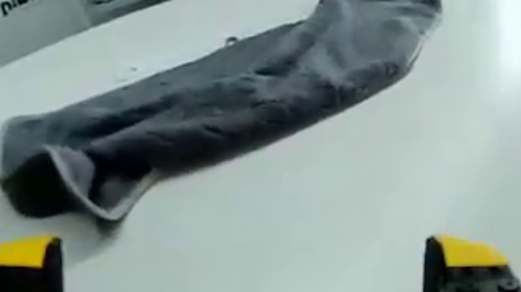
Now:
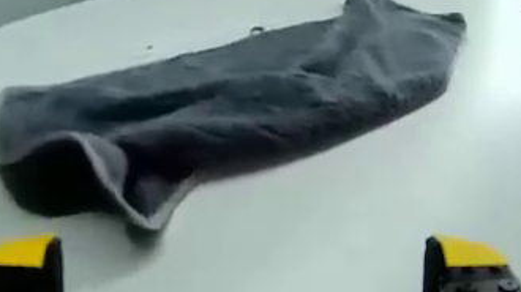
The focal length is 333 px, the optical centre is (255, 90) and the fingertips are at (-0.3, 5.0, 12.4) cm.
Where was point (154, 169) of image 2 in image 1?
[115, 171]
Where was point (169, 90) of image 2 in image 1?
[137, 106]
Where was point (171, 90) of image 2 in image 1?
[138, 105]
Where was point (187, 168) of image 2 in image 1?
[145, 167]
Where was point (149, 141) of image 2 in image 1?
[111, 149]
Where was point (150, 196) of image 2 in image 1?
[111, 193]
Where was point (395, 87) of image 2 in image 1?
[345, 78]
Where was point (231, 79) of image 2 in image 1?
[187, 89]
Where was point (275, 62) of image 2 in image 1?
[233, 69]
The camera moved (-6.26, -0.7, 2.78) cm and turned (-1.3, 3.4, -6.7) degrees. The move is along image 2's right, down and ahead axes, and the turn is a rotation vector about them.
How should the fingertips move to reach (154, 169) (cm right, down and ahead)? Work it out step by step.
Match in image 1: (115, 171)
Lens distortion: too large to triangulate
Depth ≈ 20.6 cm
Right of the camera ≈ -6.6 cm
Down from the camera ≈ 5.1 cm
Offset = (right, down, depth) - fingertips = (-6.6, 5.1, 20.6) - (-0.3, 5.0, 12.4) = (-6.3, 0.1, 8.2) cm
Between the fingers? no
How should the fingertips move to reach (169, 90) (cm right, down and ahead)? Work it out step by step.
Match in image 1: (137, 106)
Lens distortion: too large to triangulate
Depth ≈ 28.3 cm
Right of the camera ≈ -7.5 cm
Down from the camera ≈ 0.0 cm
Offset = (right, down, depth) - fingertips = (-7.5, 0.0, 28.3) - (-0.3, 5.0, 12.4) = (-7.2, -5.0, 15.9) cm
Between the fingers? no
